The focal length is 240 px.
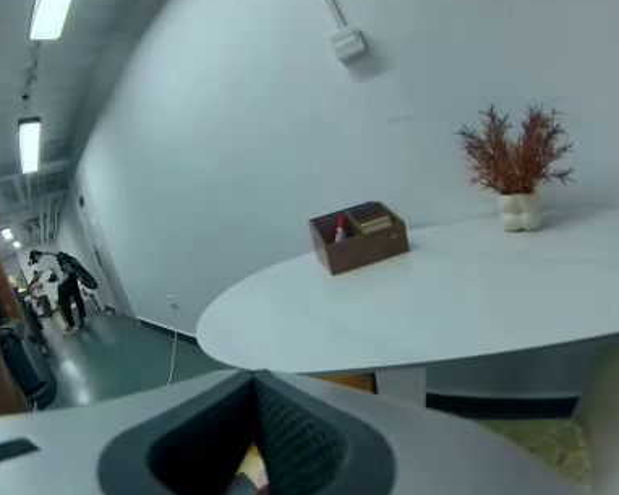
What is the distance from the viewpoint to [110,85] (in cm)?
128.1

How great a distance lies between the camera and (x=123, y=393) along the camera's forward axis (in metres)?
1.290

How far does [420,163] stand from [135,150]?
173.3 cm

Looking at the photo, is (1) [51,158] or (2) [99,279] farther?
(2) [99,279]

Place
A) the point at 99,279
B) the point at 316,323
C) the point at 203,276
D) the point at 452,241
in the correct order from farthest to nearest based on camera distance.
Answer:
the point at 99,279, the point at 203,276, the point at 452,241, the point at 316,323

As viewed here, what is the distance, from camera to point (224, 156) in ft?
3.341

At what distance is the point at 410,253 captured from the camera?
22.32 inches

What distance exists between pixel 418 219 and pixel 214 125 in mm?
923

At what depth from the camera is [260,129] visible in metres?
0.890

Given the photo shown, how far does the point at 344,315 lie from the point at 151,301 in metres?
2.274

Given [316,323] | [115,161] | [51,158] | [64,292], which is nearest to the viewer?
[316,323]

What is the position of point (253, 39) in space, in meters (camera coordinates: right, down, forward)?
(-0.176, -0.804, 0.756)

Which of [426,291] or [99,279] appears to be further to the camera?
[99,279]

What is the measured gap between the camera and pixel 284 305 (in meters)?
0.473

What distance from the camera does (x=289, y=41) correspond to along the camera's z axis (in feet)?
2.328

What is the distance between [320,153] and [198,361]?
1.647 metres

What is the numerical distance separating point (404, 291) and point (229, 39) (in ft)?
3.648

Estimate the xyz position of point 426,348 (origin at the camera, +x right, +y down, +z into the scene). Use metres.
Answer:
(0.138, 0.113, 0.268)

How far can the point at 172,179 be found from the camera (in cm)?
124.8

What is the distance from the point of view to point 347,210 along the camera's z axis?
2.286 feet

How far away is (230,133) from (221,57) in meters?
0.345

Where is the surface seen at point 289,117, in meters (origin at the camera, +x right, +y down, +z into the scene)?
(-0.059, -0.469, 0.823)
